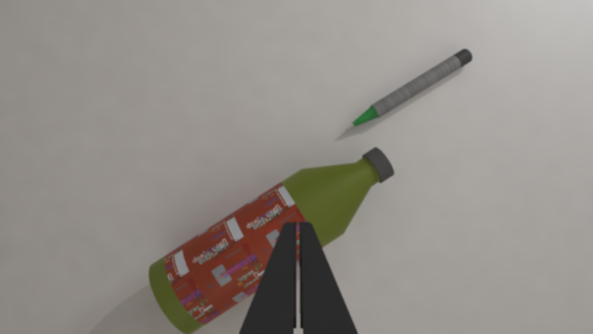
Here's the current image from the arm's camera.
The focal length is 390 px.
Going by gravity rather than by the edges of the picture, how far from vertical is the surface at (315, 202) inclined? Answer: 85 degrees
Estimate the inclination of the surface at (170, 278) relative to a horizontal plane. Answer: 26 degrees
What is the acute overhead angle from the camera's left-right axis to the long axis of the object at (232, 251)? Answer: 33 degrees
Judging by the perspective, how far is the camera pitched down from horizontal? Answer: 84 degrees
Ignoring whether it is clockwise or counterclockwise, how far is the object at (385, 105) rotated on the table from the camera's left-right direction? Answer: 32 degrees
